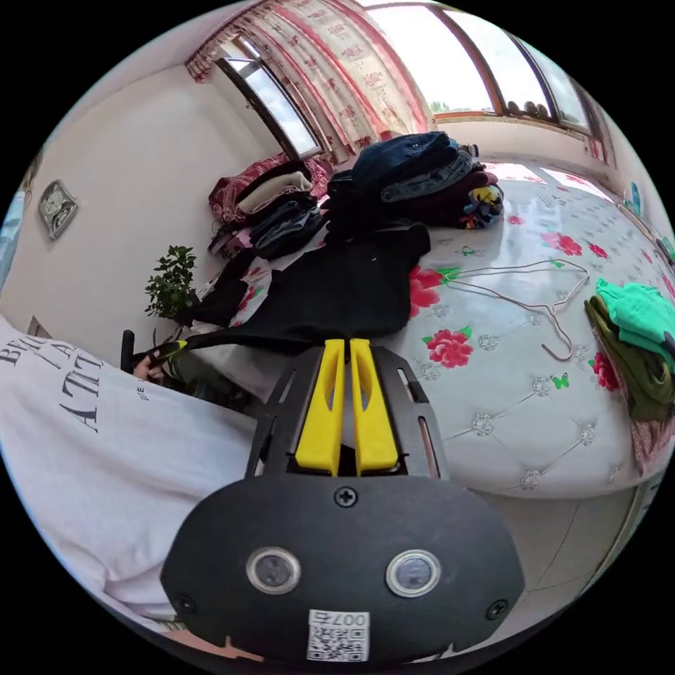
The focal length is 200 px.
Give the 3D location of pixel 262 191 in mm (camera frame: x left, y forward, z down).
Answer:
(364, 743, -734)

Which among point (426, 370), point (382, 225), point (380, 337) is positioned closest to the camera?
point (426, 370)

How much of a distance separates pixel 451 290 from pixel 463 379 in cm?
21.2

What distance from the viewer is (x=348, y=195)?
642mm

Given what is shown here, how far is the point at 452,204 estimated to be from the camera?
0.460 meters

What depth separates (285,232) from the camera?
85.7 centimetres

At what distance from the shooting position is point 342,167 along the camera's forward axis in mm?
1512

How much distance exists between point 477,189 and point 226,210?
1.682 metres

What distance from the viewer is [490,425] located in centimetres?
21.9

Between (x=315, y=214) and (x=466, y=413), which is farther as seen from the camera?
(x=315, y=214)

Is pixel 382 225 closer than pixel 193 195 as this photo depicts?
Yes

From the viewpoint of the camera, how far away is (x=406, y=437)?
0.064 m

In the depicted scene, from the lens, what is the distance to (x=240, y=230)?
4.037 ft

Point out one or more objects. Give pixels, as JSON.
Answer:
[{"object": "shirt", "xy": [338, 288]}, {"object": "wire hanger", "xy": [534, 295]}]

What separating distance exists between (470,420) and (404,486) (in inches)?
10.72

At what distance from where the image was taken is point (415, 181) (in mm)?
465

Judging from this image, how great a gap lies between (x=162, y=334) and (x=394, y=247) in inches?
64.39

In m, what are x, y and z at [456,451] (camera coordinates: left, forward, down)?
(-0.170, 0.227, 0.153)
